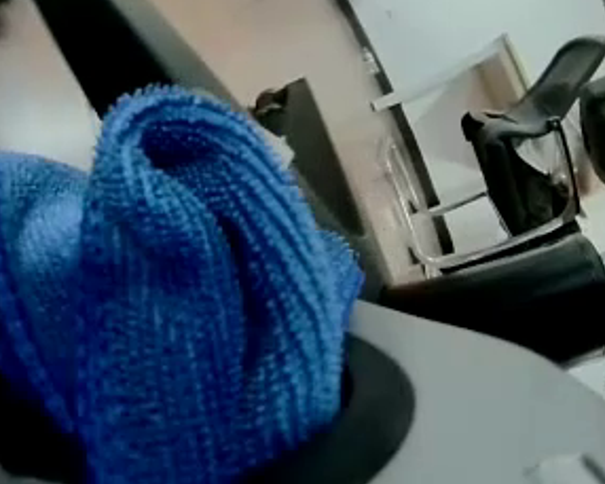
Question: Between pixel (432, 106) and pixel (434, 81), which is at greater depth? Answer in a sentence.
Answer: Comparing pixel (432, 106) with pixel (434, 81), the object at greater depth is pixel (432, 106).

Question: Could you figure out which of pixel (269, 218) and pixel (17, 104) is farther away? Answer in a sentence.
Answer: Of pixel (269, 218) and pixel (17, 104), the camera is farther from pixel (17, 104).

Question: How far from the camera would you say pixel (411, 127) is? Tell me briefly.
Answer: The photo places pixel (411, 127) at a depth of 7.9ft.

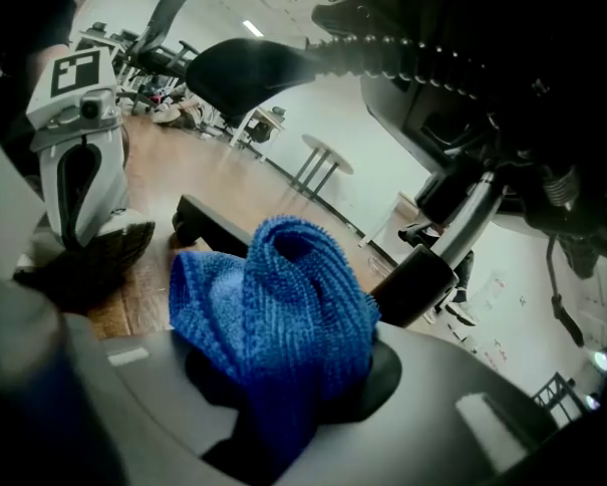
Question: Between pixel (386, 106) and pixel (284, 105), which is at greater depth? Answer in a sentence.
Answer: Comparing pixel (386, 106) with pixel (284, 105), the object at greater depth is pixel (284, 105).

Question: How far from the camera would you say pixel (395, 237) is? Tell me briefly.
Answer: The photo places pixel (395, 237) at a depth of 7.4ft.

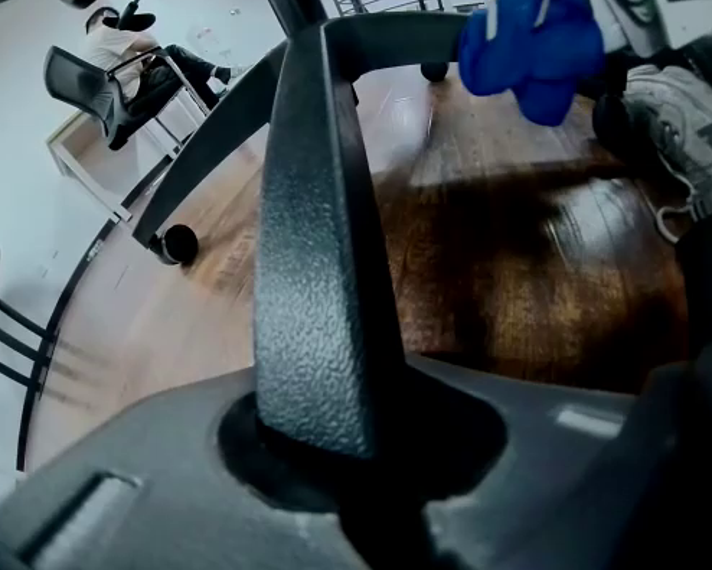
Question: Between pixel (201, 254) and pixel (522, 292), which is at greater depth? Answer in a sentence.
Answer: Comparing pixel (201, 254) with pixel (522, 292), the object at greater depth is pixel (201, 254).

Question: How far from the camera would you say pixel (160, 251) is? Tell me briefly.
Answer: The photo places pixel (160, 251) at a depth of 0.9ft.

